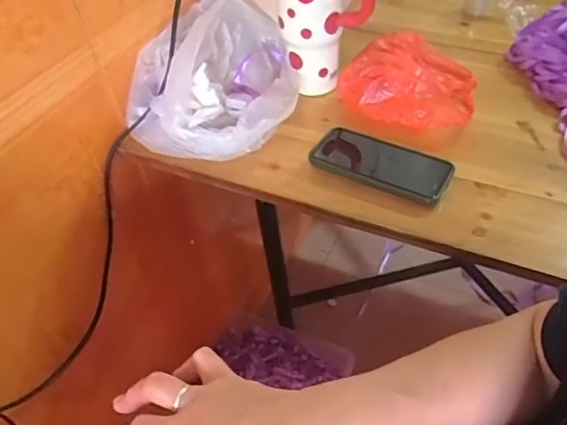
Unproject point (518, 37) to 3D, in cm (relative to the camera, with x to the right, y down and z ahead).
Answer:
(34.9, -26.1, 74.2)

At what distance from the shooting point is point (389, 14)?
88.4 centimetres

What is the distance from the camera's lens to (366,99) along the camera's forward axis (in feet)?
2.192

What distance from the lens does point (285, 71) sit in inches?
28.12

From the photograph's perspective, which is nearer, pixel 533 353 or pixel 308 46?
pixel 533 353

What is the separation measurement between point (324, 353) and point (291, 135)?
1.997 ft

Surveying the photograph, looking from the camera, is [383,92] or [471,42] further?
[471,42]

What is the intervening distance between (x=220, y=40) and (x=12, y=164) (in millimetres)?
310

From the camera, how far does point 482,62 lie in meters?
0.760

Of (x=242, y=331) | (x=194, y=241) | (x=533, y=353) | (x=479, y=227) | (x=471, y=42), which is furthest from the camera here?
(x=242, y=331)

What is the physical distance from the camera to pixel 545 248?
516 millimetres

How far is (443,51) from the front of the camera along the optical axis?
30.27 inches

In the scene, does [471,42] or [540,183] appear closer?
[540,183]

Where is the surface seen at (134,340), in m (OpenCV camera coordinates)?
(-0.249, 0.217, 0.909)

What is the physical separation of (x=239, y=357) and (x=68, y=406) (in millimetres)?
417

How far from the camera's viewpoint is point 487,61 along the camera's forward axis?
76.1cm

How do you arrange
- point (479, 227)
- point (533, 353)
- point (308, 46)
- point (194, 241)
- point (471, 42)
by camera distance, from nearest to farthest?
1. point (533, 353)
2. point (479, 227)
3. point (308, 46)
4. point (471, 42)
5. point (194, 241)

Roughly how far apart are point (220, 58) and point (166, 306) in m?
0.464

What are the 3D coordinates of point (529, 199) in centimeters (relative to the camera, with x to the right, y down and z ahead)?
(27.9, -1.5, 56.6)

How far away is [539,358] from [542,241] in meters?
0.190

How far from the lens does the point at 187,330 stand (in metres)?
1.030

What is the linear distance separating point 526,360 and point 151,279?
674mm

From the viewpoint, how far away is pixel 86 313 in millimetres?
760
